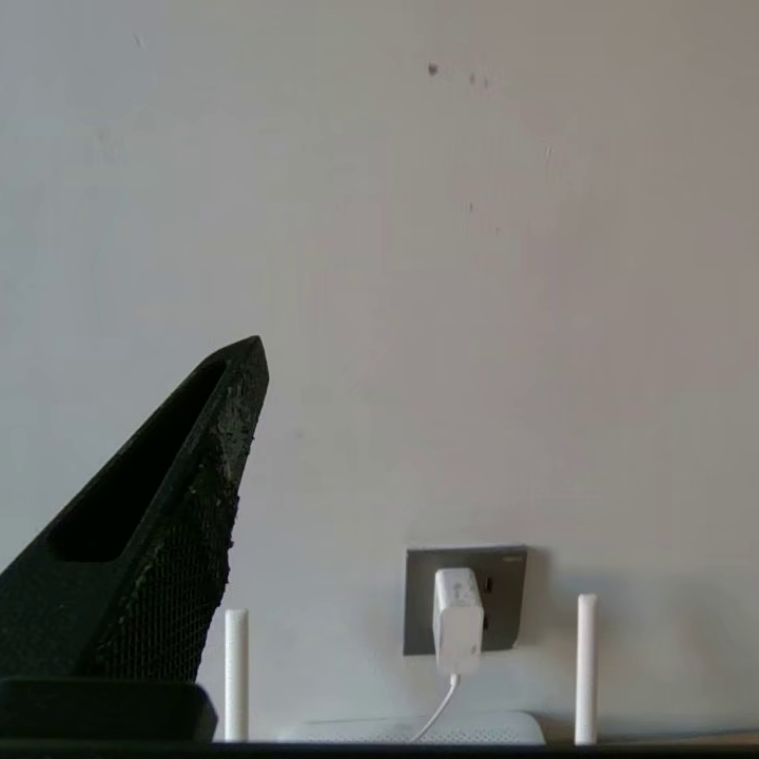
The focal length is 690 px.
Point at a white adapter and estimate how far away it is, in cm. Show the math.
Position in the image: (456, 609)
Opposite edges: (458, 568), (458, 675)
Size in pixels = 675 - 568 = 107 px
Physical size ≈ 7.5 cm
Distance from the camera = focal length · physical size / size in pixels = 690 · 7.5 / 107 = 48.4 cm
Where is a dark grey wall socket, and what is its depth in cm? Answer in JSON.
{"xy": [494, 562], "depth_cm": 49.6}
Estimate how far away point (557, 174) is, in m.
0.418
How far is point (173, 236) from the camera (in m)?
0.408
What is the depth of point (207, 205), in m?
0.404
